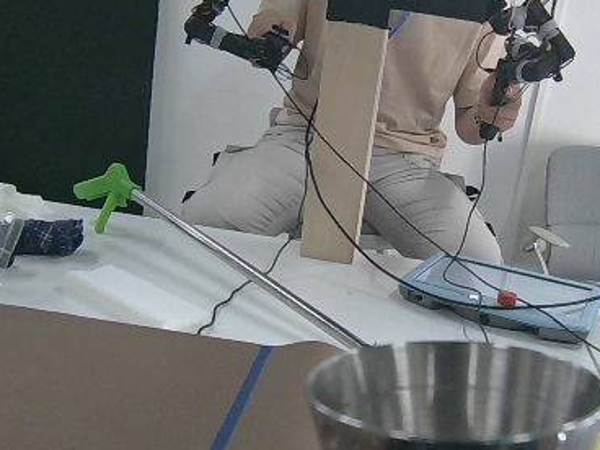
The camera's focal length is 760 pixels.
Measured in 3D, the distance from the surface at 114,251 to the surface at 574,289 is 0.74 m.
The camera's distance to the surface at 574,289 is greater than its distance to the surface at 137,390 by 0.59 m.
The estimated depth of the surface at 563,449 from the camera is 0.20 m.
Measured from the camera, the closer of the surface at 28,248 and the surface at 576,242 is the surface at 28,248.
The distance between the lens and the surface at 344,49 is 1.23 m.
The z-distance from the camera to the surface at 114,251 is 1.24 m.
A string stretched from the surface at 28,248 to the surface at 344,49 would measure 0.57 m.
